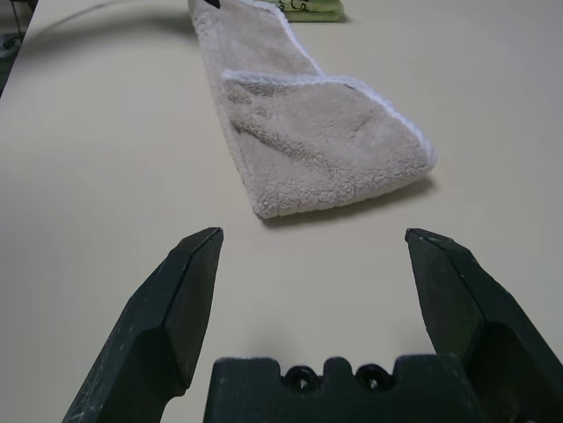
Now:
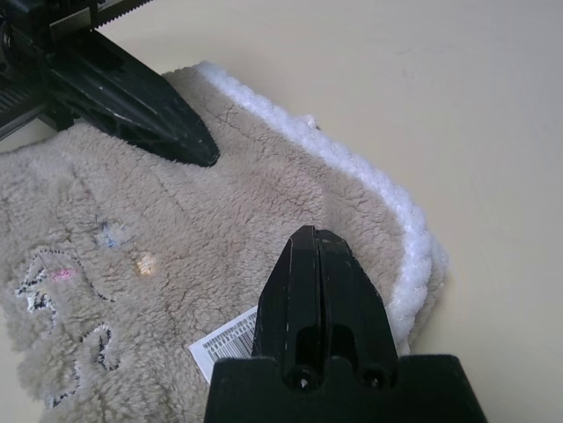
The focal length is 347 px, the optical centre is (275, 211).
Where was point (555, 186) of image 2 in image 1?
[458, 126]
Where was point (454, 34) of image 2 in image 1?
[452, 58]
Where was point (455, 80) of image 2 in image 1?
[434, 77]
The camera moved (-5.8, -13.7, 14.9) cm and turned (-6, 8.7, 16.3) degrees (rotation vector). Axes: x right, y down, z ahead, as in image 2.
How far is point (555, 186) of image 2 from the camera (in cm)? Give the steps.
Match in image 1: (458, 126)
Lens distortion: too large to triangulate
Estimated depth ≈ 17.8 cm
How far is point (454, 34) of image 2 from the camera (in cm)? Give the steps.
Match in image 1: (452, 58)
Lens distortion: small
Without the rotation = (452, 58) rotated by (6, -8.7, -16.3) degrees = (345, -15)
Parallax in x = 345 − 454 = -109 px
Pixels from centre = 345 − 275 = 70 px
Depth = (focal length × move right − pixels from centre × move ahead) / parallax = (347 × (-5.8) − 70 × 14.9) / (-109) = (-2012.6 − 1043) / (-109) = -3055.6 / (-109) = 28.0 cm
